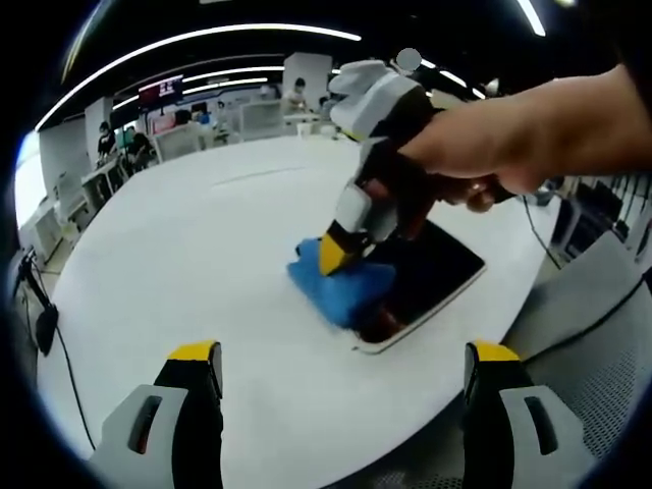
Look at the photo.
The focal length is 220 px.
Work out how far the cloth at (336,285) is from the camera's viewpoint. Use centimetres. 18.9
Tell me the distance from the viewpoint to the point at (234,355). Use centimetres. 15.5
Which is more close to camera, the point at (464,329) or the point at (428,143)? point at (428,143)
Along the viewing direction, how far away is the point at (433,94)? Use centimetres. 88.6
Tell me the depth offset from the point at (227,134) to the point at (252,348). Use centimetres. -227.4
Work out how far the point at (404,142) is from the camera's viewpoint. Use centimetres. 12.4
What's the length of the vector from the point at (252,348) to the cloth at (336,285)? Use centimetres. 9.5
